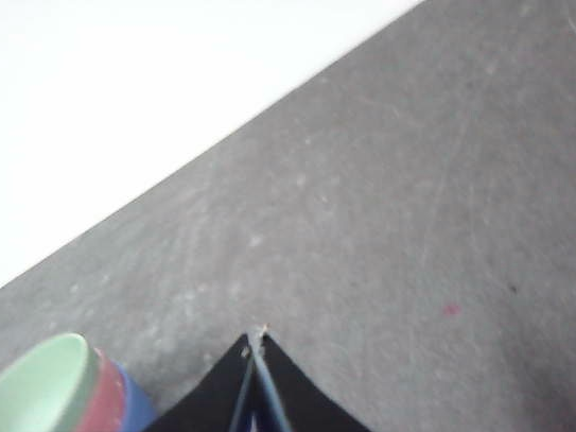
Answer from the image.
What is the remaining forward travel for the fingers to reach the green bowl at pixel (14, 408) (inches)? Round it. Answer in JSON. -> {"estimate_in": 8}
Need to know: does aligning with the green bowl at pixel (14, 408) require a leftward move of the jaws? Answer in JSON. -> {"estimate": true}
What vertical correction in the tool frame aligns the tool tip with the green bowl at pixel (14, 408) (inches)? Round it. Answer in JSON. Count down as positive. -> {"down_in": 7}
